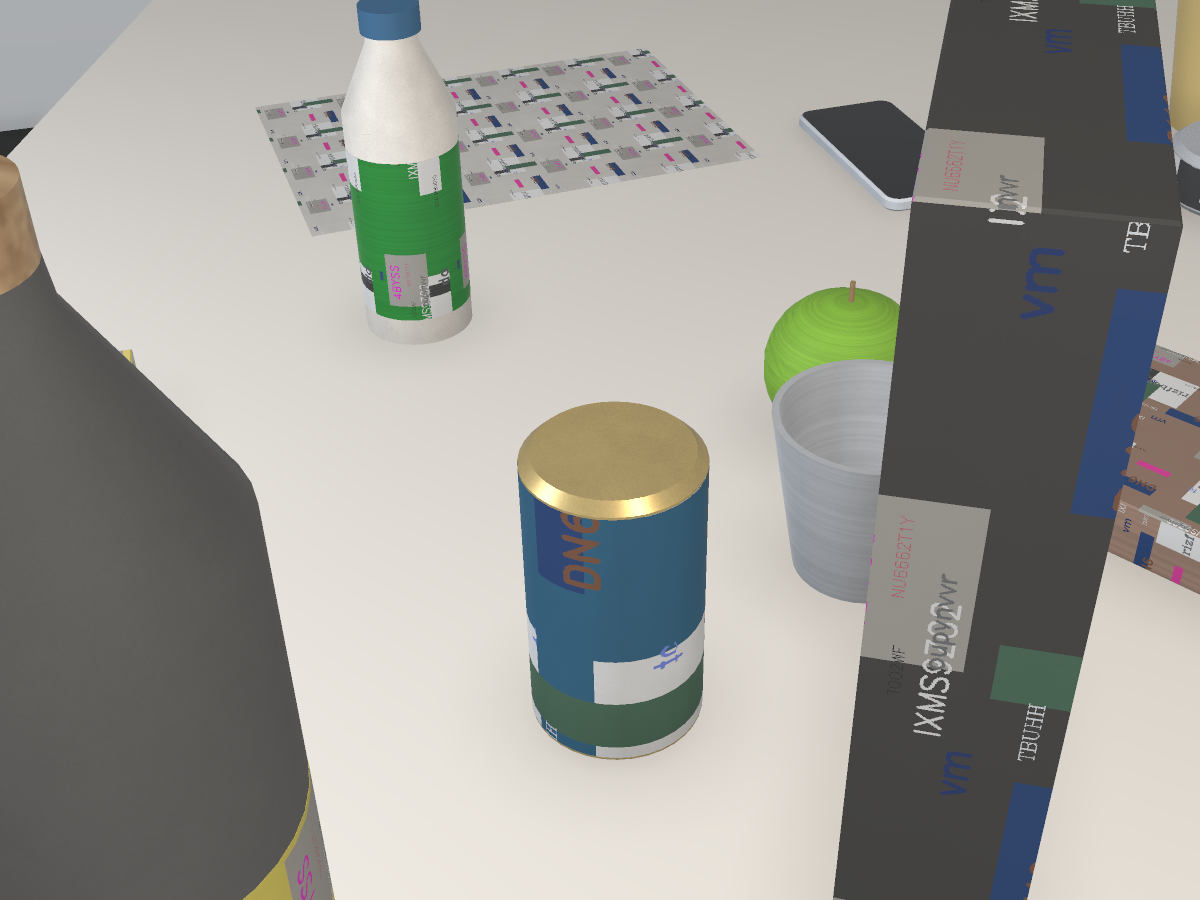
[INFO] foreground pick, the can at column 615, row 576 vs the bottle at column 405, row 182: The can
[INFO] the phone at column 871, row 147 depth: 38.3 inches
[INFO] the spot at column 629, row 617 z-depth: 20.3 inches
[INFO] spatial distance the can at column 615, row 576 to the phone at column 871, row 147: 21.8 inches
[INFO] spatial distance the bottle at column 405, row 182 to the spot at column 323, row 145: 11.3 inches
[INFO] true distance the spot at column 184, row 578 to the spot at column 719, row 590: 15.0 inches
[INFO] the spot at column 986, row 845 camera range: 15.4 inches
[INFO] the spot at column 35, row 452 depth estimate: 10.4 inches
